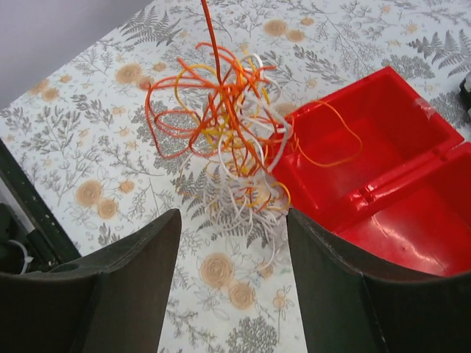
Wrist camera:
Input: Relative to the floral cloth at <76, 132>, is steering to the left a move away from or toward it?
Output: Toward.
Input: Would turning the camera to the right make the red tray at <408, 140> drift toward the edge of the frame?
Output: No.
